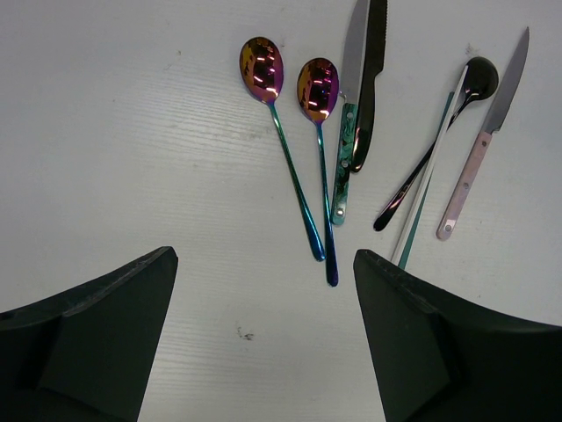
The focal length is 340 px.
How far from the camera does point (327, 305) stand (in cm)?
32.2

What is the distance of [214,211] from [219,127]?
7.7 centimetres

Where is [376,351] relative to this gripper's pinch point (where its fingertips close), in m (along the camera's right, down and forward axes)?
(0.040, 0.030, -0.029)

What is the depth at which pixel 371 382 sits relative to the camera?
0.326 meters

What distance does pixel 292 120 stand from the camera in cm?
32.0

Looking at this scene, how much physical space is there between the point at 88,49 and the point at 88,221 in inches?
6.02

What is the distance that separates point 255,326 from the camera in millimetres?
315

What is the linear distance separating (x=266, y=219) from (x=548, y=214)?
0.289m

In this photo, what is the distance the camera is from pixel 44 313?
0.252 feet

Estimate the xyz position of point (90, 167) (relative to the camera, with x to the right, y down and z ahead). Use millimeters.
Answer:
(-165, -43, 301)

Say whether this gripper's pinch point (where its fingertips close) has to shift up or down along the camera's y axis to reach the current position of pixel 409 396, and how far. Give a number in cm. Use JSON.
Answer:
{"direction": "down", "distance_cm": 3.1}

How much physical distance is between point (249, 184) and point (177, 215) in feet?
0.232

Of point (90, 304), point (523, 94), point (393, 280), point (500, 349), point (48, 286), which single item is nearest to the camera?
point (500, 349)

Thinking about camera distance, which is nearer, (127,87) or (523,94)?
(127,87)

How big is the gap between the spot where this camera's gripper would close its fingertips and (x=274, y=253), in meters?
0.169

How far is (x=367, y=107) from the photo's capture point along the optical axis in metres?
0.324

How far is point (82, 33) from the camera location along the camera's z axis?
301 millimetres

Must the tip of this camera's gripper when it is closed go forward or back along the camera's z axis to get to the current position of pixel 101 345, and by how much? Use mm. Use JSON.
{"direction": "back", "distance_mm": 60}

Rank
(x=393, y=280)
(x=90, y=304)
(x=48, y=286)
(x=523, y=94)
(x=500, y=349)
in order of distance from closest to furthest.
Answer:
(x=500, y=349) → (x=90, y=304) → (x=393, y=280) → (x=48, y=286) → (x=523, y=94)

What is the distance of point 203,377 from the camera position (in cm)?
31.0

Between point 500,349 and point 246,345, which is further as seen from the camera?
point 246,345

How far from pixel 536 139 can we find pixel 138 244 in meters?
0.405

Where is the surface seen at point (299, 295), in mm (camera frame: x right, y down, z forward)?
(21, 74, 320)

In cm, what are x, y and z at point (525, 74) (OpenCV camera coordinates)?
(25.3, -14.5, 34.6)

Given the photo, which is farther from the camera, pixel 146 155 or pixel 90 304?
pixel 146 155

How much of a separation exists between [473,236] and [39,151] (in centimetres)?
41.3

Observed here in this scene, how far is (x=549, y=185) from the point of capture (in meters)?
0.348
